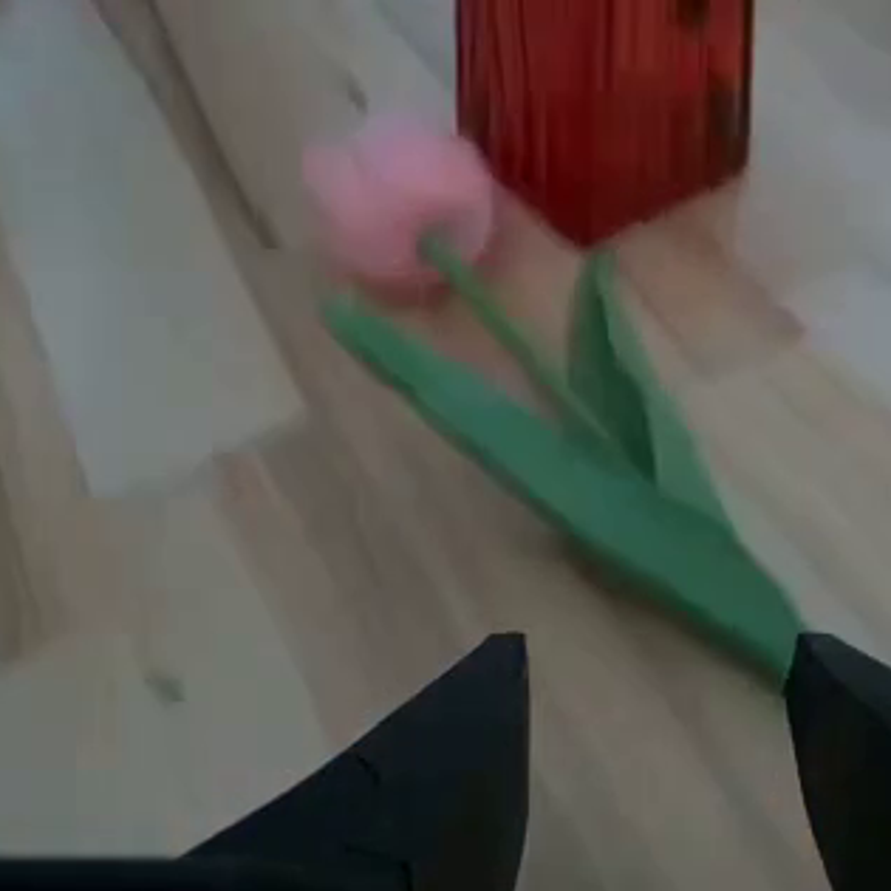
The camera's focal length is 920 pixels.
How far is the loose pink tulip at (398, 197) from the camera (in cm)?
18.8
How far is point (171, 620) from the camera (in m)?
0.151
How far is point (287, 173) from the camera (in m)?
0.222
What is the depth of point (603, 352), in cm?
17.9
